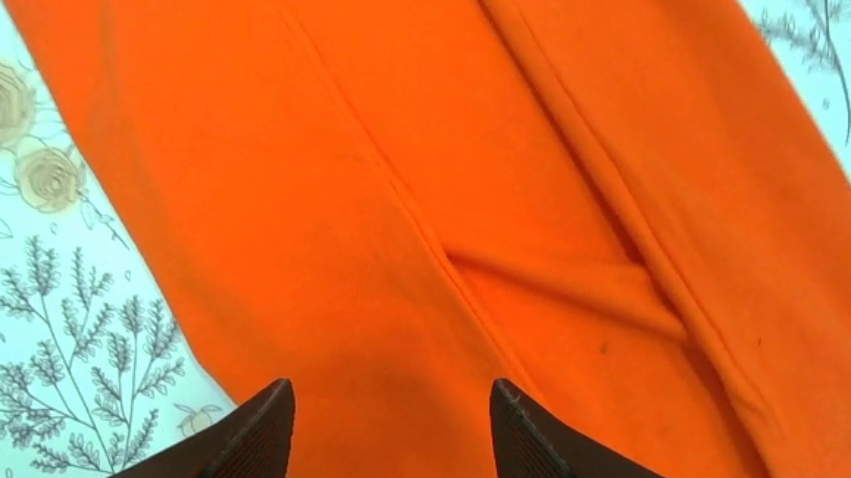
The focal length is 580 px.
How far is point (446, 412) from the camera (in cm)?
23.2
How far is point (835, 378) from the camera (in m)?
0.216
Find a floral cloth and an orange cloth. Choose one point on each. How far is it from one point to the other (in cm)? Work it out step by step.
Floral cloth: at (63, 377), depth ≈ 24.0 cm
Orange cloth: at (403, 183), depth ≈ 23.1 cm
Gap across the image ≈ 16.2 cm
Depth gap = 24.0 - 23.1 = 0.9 cm
Total distance = √(gap across the image² + depth gap²) = √(16.2² + 0.9²) = 16.2 cm
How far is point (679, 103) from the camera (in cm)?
22.4
